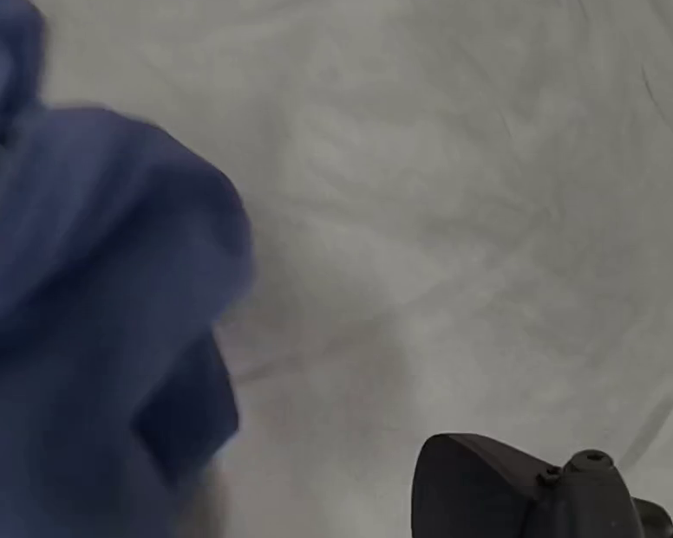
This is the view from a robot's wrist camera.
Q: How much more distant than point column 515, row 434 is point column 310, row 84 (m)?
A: 0.032m
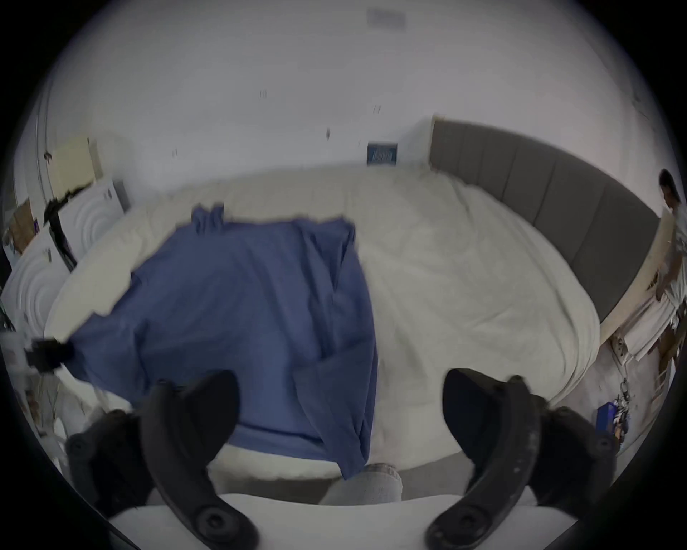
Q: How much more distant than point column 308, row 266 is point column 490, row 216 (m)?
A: 0.136m
